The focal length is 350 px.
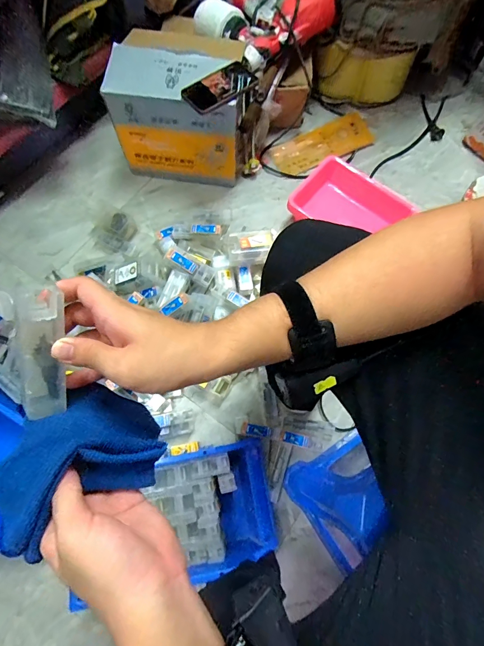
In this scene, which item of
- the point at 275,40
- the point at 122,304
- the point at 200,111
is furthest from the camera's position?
the point at 275,40

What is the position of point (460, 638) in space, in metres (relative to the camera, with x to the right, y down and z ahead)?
(0.184, 0.266, 0.292)

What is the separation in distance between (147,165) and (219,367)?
81.4cm

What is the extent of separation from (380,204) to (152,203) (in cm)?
60.9

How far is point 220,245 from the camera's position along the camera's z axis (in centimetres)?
89.8

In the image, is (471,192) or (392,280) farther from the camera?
(471,192)

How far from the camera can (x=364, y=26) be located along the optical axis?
86.2cm

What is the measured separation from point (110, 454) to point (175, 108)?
742mm

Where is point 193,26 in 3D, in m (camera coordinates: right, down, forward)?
(-0.114, -0.698, 0.817)

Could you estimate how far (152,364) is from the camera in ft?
0.79

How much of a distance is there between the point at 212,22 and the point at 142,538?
1023mm

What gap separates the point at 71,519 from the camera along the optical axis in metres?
0.22

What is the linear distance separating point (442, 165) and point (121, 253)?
0.93 metres

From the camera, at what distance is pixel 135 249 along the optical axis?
87.1 cm

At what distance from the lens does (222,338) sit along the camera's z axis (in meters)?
0.26

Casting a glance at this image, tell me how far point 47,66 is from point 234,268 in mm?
620

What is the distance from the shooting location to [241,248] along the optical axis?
779mm

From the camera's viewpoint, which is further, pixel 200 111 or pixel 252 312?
pixel 200 111

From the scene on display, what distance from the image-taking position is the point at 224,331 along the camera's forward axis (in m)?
0.26

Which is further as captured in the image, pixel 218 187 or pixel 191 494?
pixel 218 187

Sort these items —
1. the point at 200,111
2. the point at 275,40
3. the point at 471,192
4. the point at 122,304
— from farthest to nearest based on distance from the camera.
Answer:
the point at 471,192
the point at 275,40
the point at 200,111
the point at 122,304

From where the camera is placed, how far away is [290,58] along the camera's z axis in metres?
0.87

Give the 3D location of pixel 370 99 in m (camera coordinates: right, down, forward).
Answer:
(0.408, -0.711, 1.103)
